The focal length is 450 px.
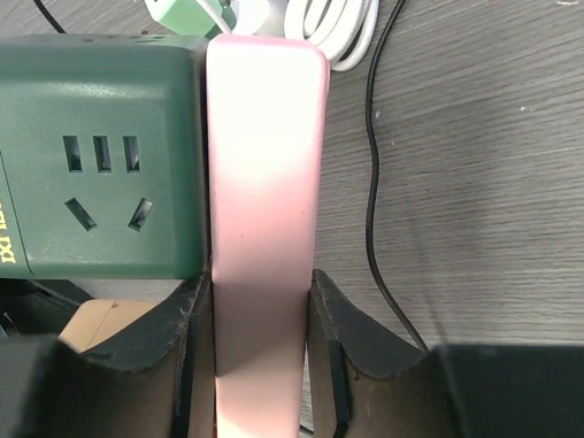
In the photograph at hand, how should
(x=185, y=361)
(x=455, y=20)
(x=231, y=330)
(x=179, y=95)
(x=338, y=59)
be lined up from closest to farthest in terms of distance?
(x=185, y=361), (x=179, y=95), (x=231, y=330), (x=455, y=20), (x=338, y=59)

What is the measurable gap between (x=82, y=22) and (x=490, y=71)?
377 mm

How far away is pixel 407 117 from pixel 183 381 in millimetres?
201

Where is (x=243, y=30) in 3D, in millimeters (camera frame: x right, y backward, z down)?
(-29, -263, -111)

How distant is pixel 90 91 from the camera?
93 mm

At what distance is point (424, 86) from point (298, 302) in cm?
15.9

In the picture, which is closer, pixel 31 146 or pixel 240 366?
pixel 31 146

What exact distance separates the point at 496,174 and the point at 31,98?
0.641ft

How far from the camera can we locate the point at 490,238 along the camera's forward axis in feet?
0.713

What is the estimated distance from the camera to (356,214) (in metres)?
0.257

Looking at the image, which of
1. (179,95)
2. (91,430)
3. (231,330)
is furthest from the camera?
(231,330)

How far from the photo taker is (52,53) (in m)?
0.094

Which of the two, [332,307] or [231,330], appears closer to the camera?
[332,307]

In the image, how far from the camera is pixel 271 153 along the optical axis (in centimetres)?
10.8

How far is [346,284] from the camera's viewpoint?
26.2cm

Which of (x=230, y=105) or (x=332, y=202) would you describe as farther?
(x=332, y=202)

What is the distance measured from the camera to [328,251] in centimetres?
26.9

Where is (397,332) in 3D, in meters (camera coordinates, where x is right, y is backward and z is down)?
(0.057, -0.244, 0.062)

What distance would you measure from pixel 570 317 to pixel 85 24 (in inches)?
17.57

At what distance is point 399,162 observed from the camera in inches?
9.56

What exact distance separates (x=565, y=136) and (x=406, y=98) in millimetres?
77

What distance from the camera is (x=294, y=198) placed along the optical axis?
0.371 feet

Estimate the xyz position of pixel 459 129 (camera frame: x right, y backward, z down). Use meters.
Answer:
(0.083, -0.225, -0.044)
